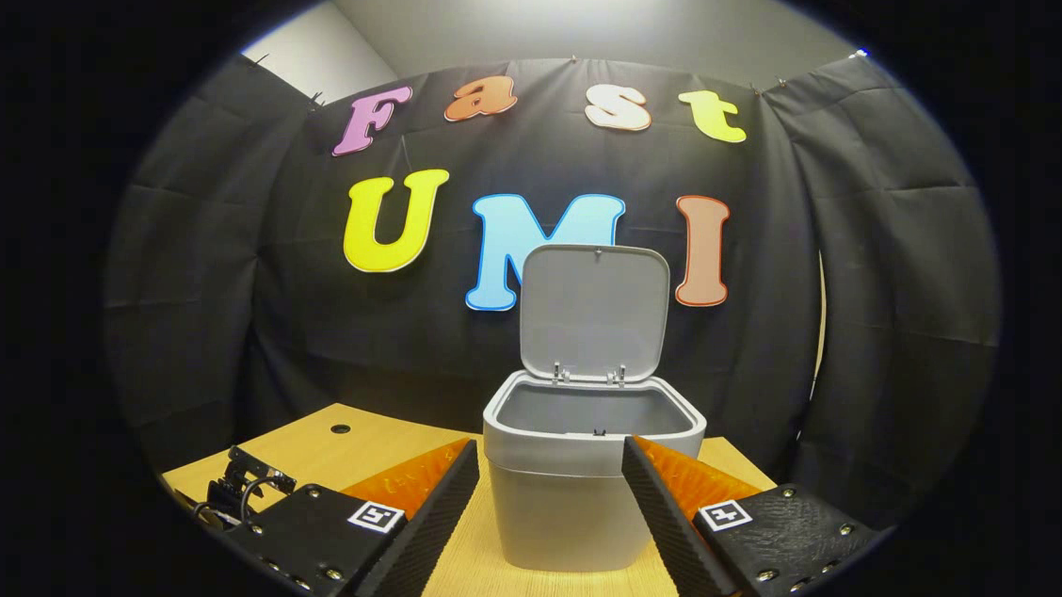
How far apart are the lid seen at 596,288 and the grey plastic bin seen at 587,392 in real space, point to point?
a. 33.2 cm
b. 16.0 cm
b

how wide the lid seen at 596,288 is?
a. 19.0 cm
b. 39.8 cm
a

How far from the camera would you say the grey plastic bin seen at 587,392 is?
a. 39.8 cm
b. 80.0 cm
a

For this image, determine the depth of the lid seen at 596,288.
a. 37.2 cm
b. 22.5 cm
a

